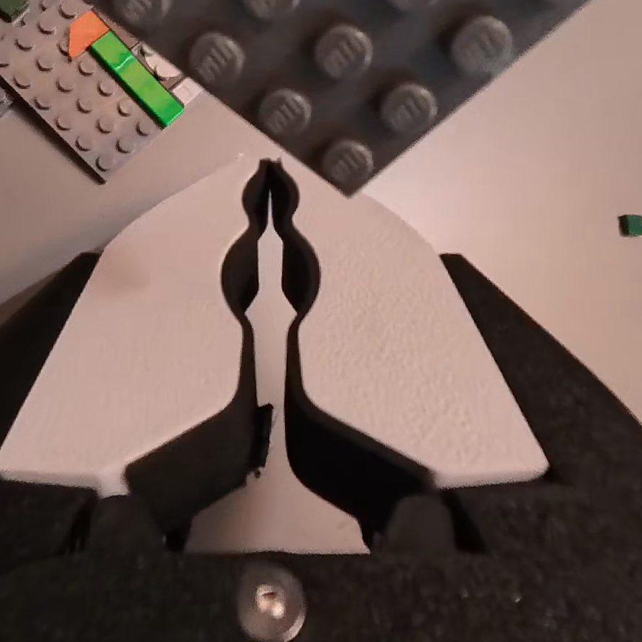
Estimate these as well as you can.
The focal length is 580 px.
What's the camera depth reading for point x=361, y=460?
7.3 cm

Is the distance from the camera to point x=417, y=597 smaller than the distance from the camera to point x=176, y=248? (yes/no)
yes

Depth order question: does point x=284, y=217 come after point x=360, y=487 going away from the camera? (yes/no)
yes

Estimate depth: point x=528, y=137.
21.8 cm

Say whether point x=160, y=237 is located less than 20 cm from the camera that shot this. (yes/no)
yes

